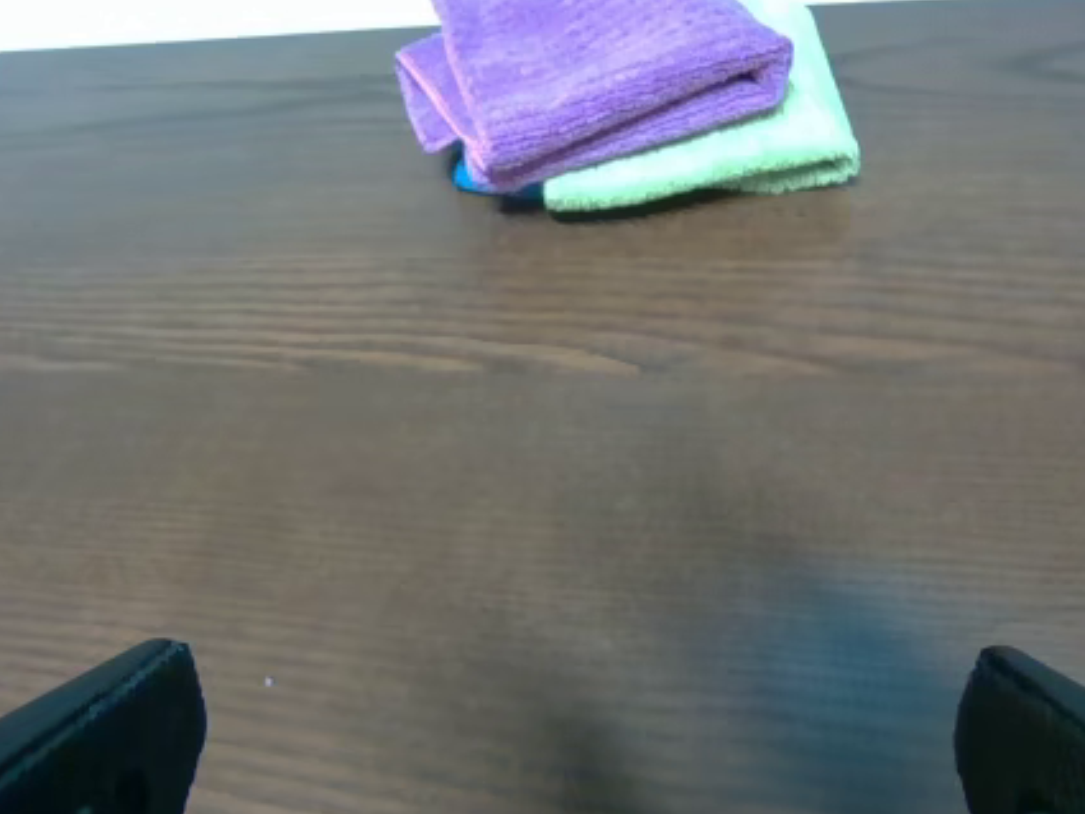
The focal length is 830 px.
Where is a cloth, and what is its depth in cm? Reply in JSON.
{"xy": [596, 57], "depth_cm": 36.2}
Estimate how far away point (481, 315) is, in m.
0.36
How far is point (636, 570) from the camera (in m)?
0.26
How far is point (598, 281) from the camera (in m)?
0.36
